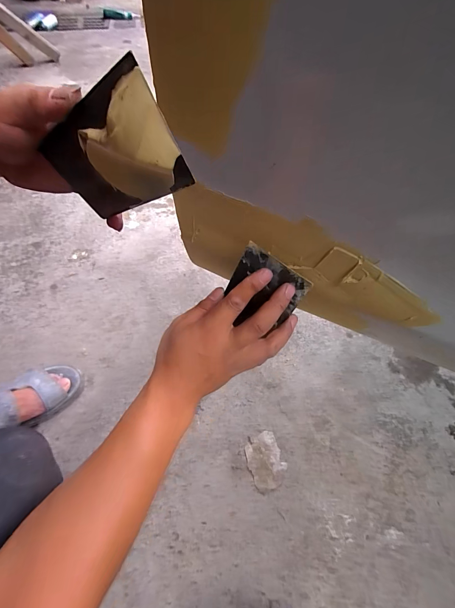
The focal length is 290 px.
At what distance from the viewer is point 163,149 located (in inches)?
7.29

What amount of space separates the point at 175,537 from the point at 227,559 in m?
0.091

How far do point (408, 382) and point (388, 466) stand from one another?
197mm

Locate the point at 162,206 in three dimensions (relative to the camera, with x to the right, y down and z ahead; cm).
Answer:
(-22.3, -33.5, 101.3)

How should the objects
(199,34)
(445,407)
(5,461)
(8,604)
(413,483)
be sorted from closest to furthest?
(8,604) → (5,461) → (199,34) → (413,483) → (445,407)

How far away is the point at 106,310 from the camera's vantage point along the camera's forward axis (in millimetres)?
761

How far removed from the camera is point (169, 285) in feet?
2.664

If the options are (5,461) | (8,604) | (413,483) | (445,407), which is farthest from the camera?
(445,407)

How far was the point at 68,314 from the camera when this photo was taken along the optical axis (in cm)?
75.1

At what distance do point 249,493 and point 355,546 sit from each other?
0.194 m

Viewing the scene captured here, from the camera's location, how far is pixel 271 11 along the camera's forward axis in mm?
342

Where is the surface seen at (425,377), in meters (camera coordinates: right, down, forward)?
(0.458, 0.169, 0.680)

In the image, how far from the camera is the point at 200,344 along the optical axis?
0.907 ft

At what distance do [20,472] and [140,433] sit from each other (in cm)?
15.1

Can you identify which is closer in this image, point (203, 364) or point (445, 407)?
point (203, 364)

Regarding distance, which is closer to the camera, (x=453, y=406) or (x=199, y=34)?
(x=199, y=34)

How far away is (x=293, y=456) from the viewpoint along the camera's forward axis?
1.892 ft

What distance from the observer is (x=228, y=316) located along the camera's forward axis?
280 millimetres

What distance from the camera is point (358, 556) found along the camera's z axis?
1.623ft

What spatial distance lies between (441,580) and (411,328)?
1.632 ft

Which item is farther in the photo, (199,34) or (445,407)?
(445,407)

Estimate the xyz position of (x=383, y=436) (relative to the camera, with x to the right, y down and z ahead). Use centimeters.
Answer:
(32.0, 27.1, 60.3)

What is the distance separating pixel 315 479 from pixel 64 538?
460 mm
